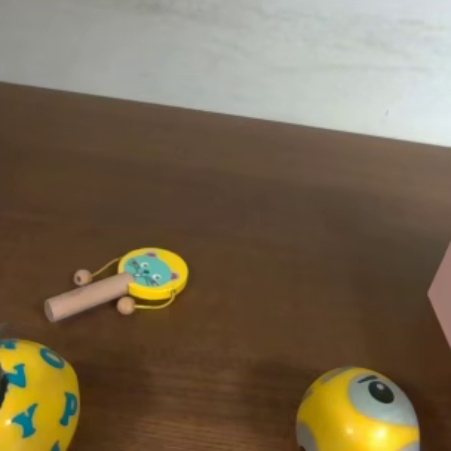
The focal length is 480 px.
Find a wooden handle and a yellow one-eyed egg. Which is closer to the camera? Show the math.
Wooden handle: at (85, 298), depth ≈ 30.9 cm
Yellow one-eyed egg: at (356, 414), depth ≈ 21.5 cm
Comparison: 21.5 < 30.9
Closer to the camera: yellow one-eyed egg
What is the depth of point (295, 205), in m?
0.463
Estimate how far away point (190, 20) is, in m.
0.576
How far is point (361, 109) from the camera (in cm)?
61.3
